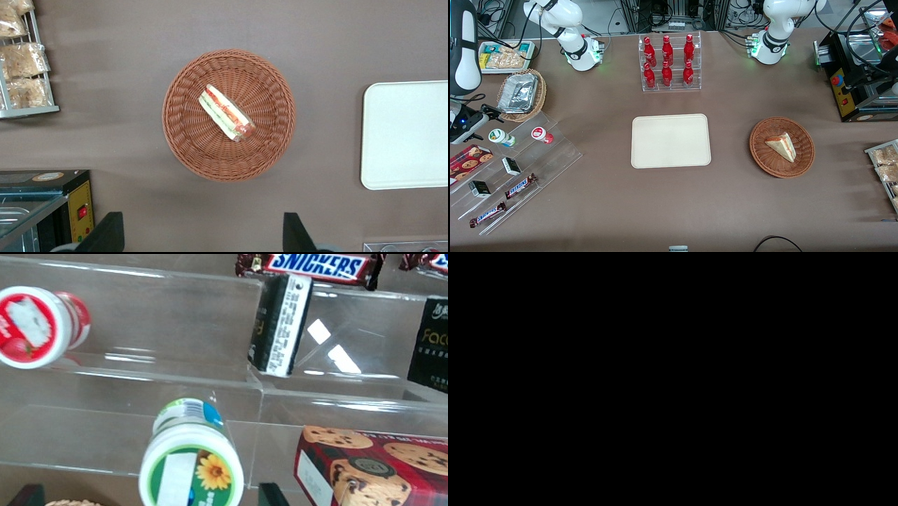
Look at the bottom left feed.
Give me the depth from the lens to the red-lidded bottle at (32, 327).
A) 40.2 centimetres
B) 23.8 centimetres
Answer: B)
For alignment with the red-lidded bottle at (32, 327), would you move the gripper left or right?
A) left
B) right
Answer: A)
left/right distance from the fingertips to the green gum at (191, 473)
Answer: 1.7 centimetres right
